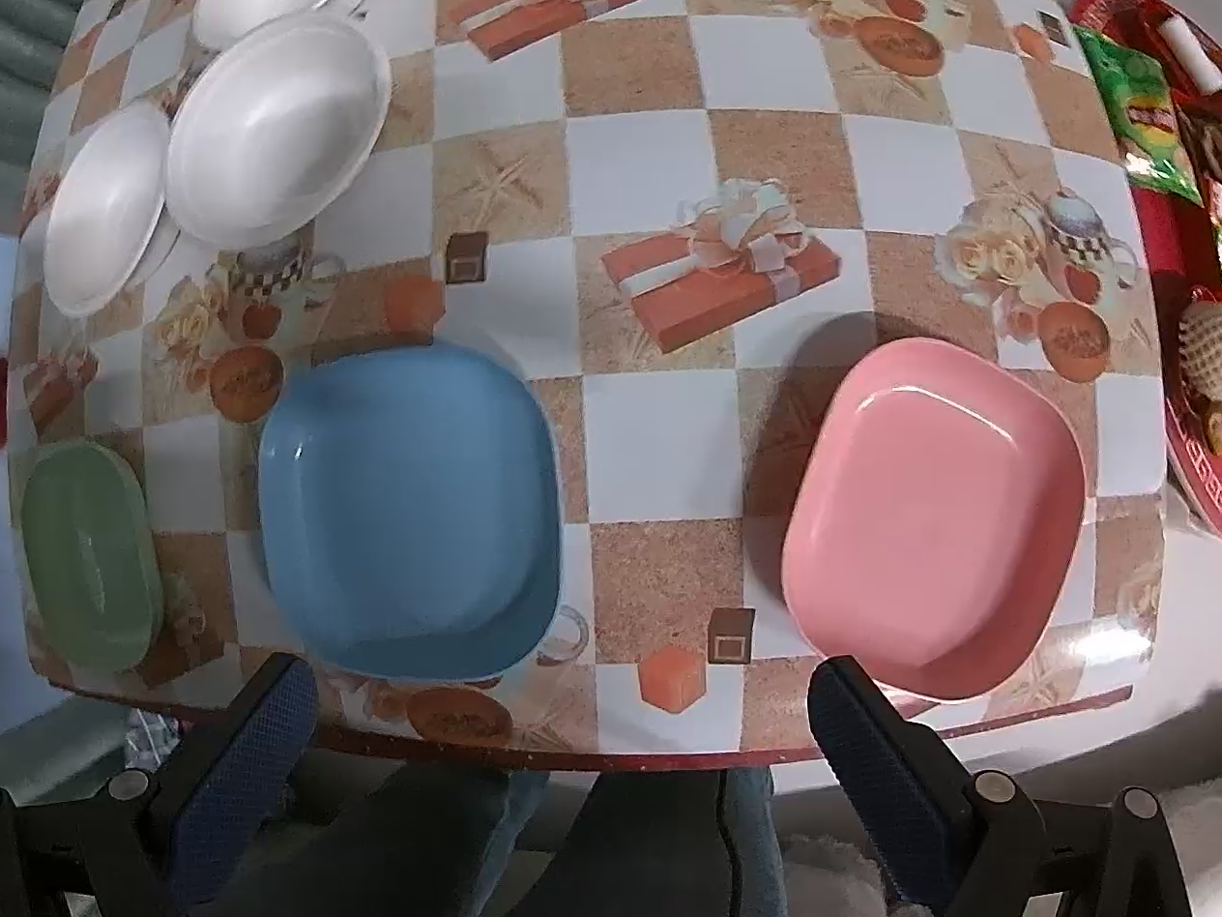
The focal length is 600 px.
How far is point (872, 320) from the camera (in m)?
0.217
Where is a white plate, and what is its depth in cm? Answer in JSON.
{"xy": [106, 212], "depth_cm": 25.7}
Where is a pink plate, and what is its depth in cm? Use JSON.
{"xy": [933, 530], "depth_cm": 21.7}
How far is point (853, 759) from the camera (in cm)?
8.3
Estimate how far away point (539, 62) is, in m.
0.229
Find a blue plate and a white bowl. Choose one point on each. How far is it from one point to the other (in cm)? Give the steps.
Blue plate: at (407, 469), depth: about 25.0 cm
White bowl: at (277, 125), depth: about 23.9 cm
Offset across the image: about 19.1 cm
Depth offset = 25.0 - 23.9 = 1.1 cm
Straight-line distance = sqrt(offset across the image^2 + depth offset^2) = sqrt(19.1^2 + 1.1^2) = 19.1 cm
